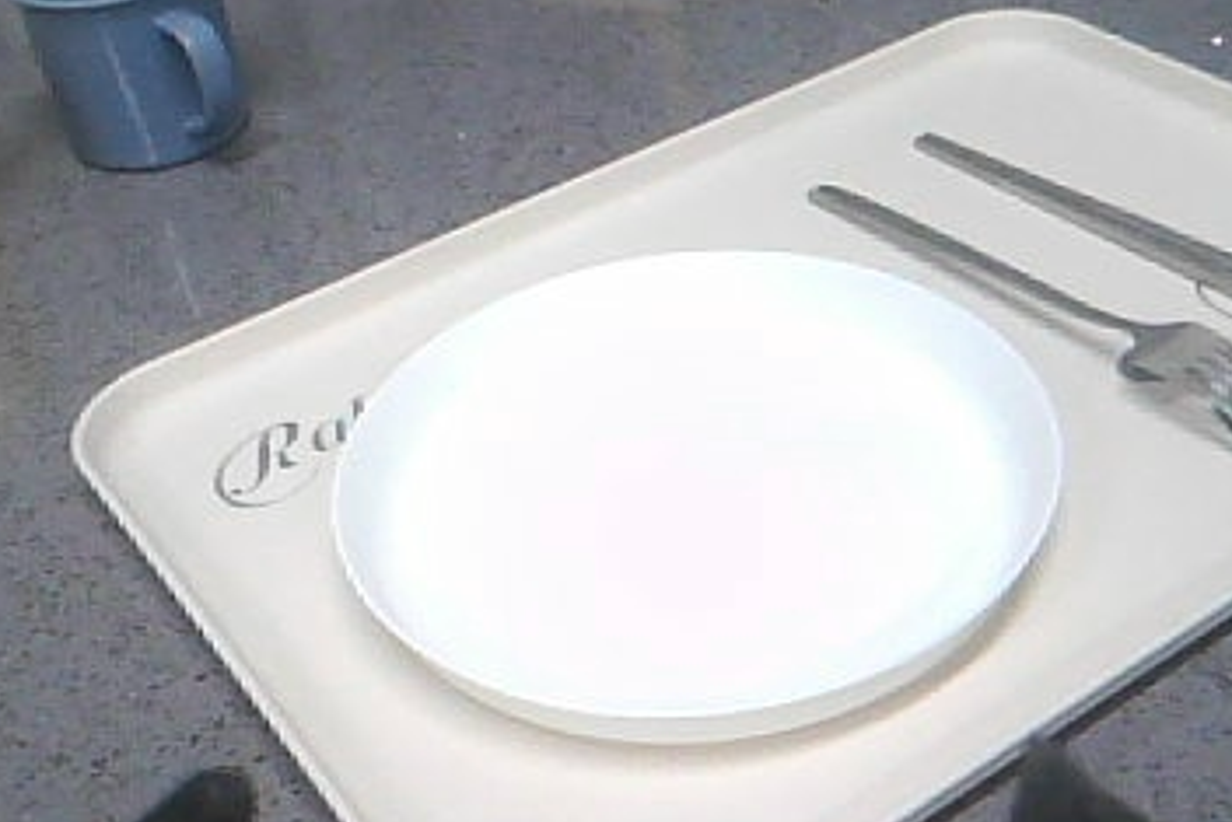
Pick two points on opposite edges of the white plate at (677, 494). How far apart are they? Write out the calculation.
True size ≈ 18.0 cm
Edge pixels: (334, 496), (1055, 496)
Apparent size = 1055 - 334 = 721 px
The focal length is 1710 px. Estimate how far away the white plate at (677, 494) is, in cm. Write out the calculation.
Distance = focal length * true size / apparent size = 1710 * 18.0 / 721 = 42.7 cm
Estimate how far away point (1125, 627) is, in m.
0.399
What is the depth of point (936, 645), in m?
0.384
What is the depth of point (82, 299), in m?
0.565
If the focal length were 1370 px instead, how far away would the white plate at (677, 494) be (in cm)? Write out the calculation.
Distance = focal length * true size / apparent size = 1370 * 18.0 / 721 = 34.2 cm
